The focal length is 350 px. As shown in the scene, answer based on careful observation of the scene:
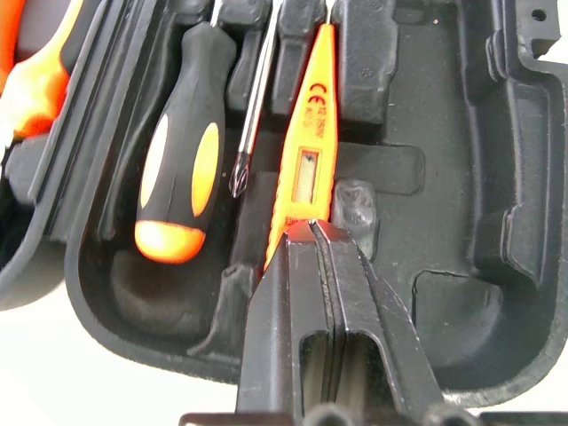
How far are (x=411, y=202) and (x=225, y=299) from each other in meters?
0.070

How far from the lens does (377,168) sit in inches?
4.86

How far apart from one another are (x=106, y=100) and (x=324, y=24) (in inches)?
3.15

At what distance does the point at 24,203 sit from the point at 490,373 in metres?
0.145

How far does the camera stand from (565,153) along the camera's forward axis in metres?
0.099

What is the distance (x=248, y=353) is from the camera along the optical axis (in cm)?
5.7

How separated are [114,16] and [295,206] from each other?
3.62 inches

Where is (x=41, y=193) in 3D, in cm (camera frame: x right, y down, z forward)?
(-7.2, -0.6, 10.3)

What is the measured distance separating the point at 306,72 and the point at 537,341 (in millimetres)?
105

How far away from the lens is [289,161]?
4.30 inches

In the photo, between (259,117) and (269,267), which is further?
(259,117)

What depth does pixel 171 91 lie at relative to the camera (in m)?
0.119

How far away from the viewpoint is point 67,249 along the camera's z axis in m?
0.098

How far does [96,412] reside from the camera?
0.109 meters

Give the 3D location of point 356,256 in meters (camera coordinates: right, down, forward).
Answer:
(0.015, 0.009, 0.072)

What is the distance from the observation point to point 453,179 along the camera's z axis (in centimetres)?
12.1

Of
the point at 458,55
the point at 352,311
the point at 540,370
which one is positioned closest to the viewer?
the point at 352,311

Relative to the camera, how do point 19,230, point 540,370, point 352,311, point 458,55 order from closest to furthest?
point 352,311, point 540,370, point 19,230, point 458,55

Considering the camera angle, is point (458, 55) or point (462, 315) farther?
point (458, 55)

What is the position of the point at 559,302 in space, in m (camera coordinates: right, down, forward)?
(0.072, 0.023, 0.089)

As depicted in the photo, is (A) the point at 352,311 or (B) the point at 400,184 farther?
(B) the point at 400,184

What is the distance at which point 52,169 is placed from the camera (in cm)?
10.5

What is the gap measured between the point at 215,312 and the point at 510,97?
11.5cm
